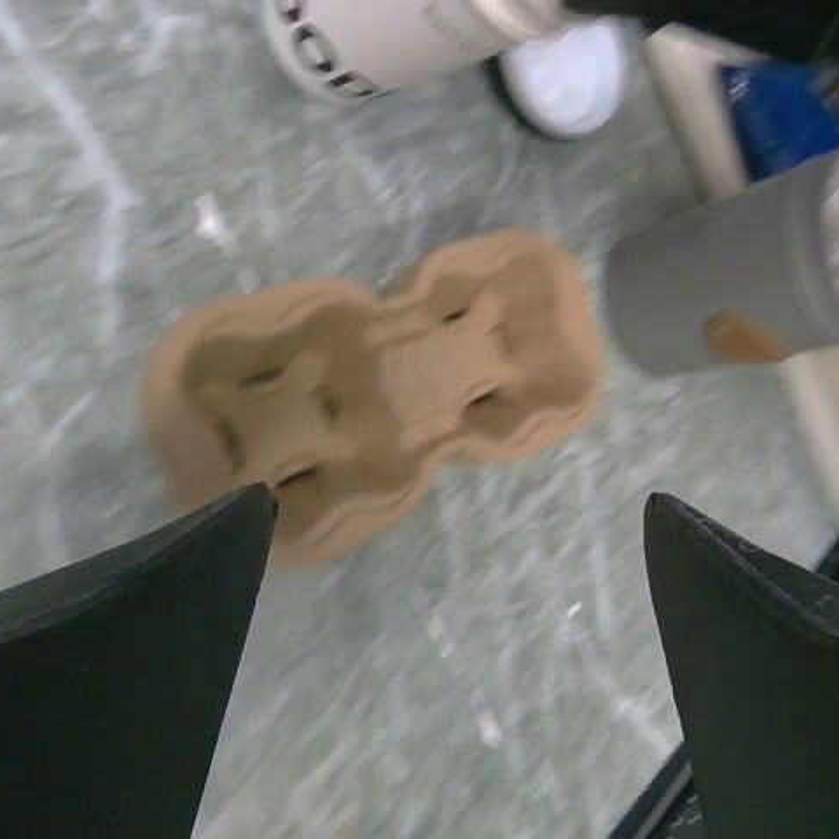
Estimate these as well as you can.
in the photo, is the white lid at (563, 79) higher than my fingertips Yes.
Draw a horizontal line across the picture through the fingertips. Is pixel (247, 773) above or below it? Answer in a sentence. In the picture, pixel (247, 773) is below the fingertips.
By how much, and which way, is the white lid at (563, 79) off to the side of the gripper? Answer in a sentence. I need to move sideways to line up with the white lid at (563, 79), and the move is 52 mm to the right.
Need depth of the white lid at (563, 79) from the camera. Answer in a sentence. Relative to the camera, the white lid at (563, 79) sits at a depth of 427 mm.
